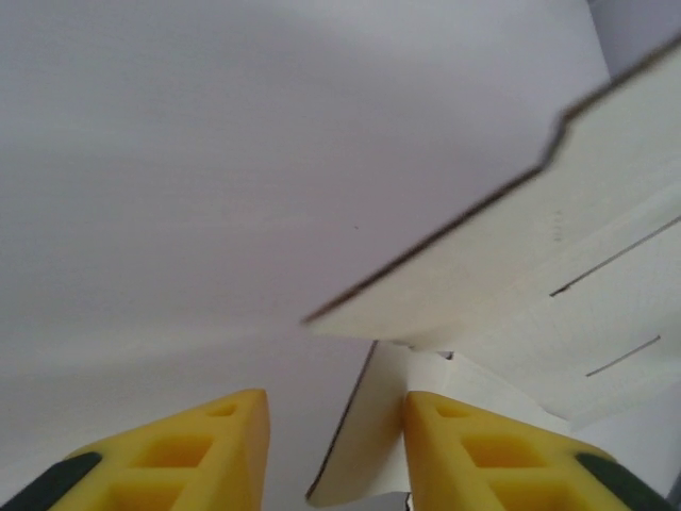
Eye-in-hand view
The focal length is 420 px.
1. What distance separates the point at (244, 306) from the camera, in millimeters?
It's roughly 180 millimeters from the lens.
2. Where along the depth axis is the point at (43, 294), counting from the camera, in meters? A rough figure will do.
Estimated at 0.13 meters.
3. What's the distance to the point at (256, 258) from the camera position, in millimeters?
189 millimeters.
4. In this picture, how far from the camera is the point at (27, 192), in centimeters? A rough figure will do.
The camera is 14 centimeters from the point at (27, 192).
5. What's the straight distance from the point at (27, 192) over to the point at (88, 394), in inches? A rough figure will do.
About 3 inches, straight-line.
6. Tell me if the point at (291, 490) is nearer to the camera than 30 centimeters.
Yes
